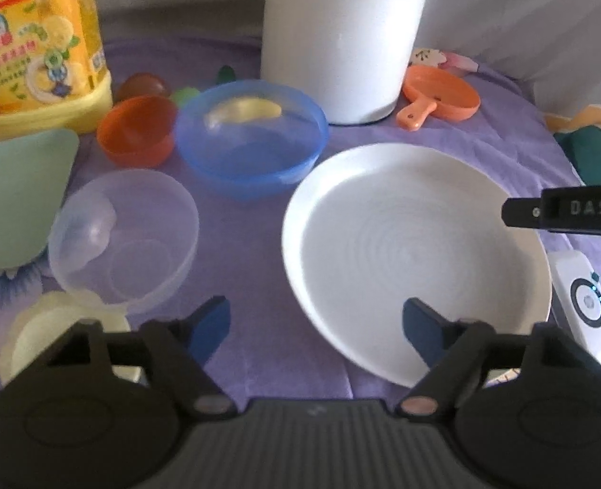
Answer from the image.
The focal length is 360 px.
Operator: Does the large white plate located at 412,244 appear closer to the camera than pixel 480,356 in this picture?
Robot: nope
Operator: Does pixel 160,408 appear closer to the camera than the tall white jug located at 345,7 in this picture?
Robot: yep
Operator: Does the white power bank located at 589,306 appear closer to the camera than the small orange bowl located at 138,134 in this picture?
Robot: yep
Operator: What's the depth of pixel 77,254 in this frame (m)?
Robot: It's about 0.191 m away.
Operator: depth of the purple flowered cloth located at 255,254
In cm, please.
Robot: Looks like 22.2 cm.
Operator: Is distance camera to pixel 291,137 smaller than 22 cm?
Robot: nope
